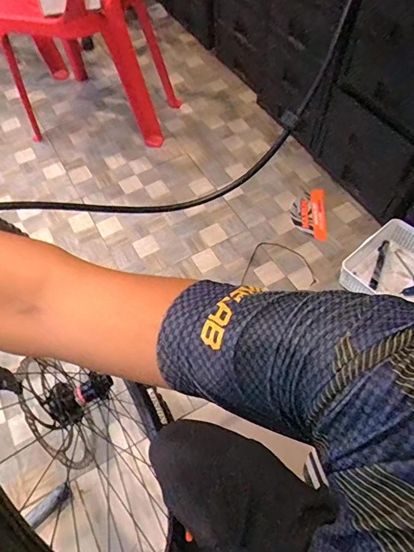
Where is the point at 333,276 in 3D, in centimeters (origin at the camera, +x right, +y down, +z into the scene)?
(35.3, 0.2, 116.1)

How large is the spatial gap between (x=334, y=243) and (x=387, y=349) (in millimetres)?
1020

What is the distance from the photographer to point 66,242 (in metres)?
1.286

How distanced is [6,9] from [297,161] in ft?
3.244

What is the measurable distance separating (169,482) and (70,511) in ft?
0.988

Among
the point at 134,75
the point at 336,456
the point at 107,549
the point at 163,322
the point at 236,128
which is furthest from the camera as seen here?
the point at 236,128

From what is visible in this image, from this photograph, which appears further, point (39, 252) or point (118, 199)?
point (118, 199)

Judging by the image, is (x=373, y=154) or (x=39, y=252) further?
(x=373, y=154)

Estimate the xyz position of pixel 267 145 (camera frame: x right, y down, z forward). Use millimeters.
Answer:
(207, -451, 1433)

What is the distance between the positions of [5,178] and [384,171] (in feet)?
4.037

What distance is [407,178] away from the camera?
46.66 inches

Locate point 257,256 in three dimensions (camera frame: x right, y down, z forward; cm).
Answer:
(14.7, -5.7, 120.0)

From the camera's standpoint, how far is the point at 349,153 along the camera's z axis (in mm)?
1260

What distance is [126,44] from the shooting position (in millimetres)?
1225

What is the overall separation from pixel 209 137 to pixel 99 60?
61.8cm

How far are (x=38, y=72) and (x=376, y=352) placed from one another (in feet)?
6.575

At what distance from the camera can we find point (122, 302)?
0.270 meters

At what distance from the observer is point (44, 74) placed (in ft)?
5.885

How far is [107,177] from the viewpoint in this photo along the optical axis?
1.426 meters

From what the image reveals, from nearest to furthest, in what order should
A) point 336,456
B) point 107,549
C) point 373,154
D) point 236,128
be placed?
point 336,456, point 107,549, point 373,154, point 236,128

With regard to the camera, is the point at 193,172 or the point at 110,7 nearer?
the point at 110,7

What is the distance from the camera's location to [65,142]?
1526 millimetres

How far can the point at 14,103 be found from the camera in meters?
1.674
